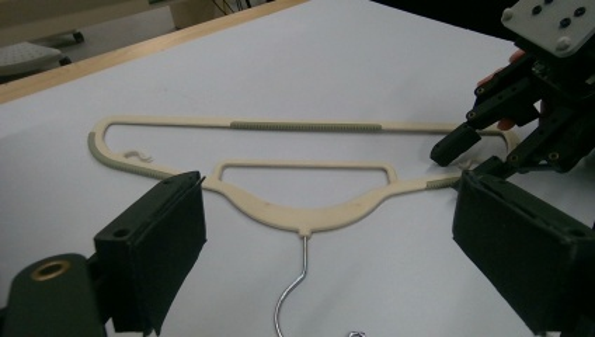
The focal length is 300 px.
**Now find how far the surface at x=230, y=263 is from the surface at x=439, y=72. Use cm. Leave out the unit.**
35.0

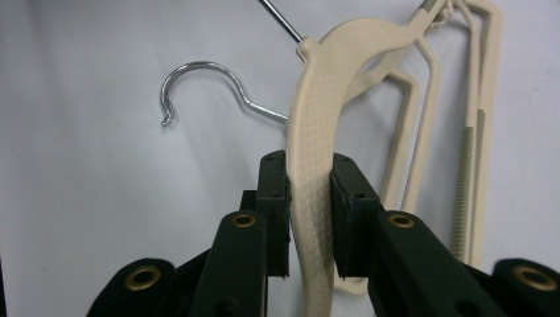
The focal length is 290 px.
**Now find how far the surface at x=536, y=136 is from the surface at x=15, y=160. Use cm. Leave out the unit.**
33.6

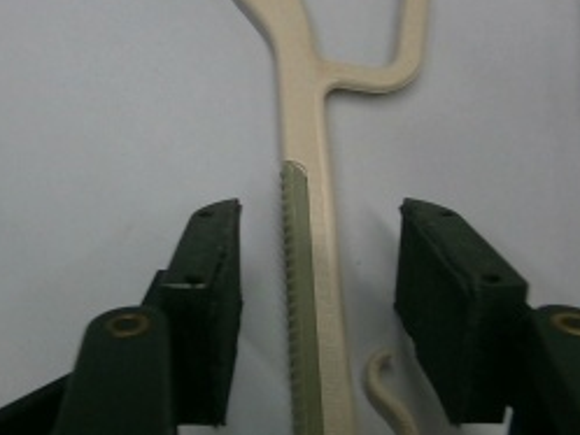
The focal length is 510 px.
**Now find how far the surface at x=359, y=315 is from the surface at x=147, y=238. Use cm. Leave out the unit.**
5.0

